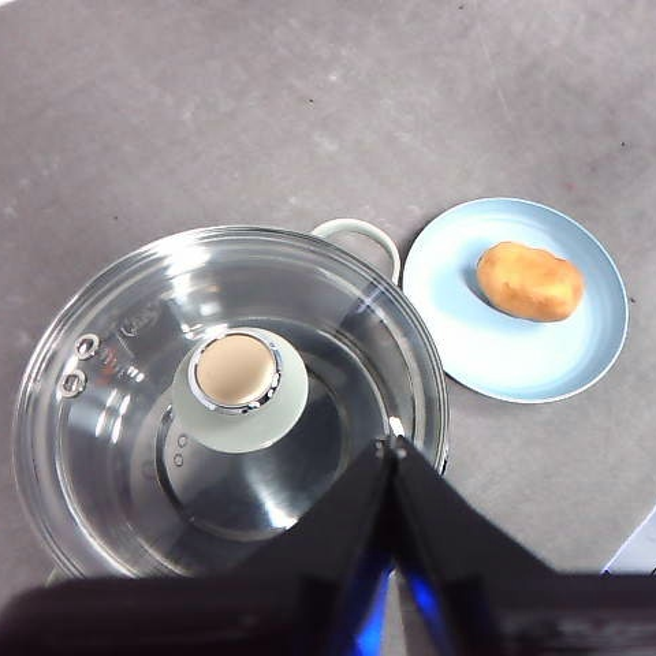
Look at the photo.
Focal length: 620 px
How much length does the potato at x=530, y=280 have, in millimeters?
90 millimeters
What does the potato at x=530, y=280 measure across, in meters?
0.060 meters
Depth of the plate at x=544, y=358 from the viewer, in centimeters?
53.9 centimeters
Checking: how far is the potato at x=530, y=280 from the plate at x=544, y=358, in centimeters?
7.4 centimeters
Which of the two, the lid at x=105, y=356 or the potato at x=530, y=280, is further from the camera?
The potato
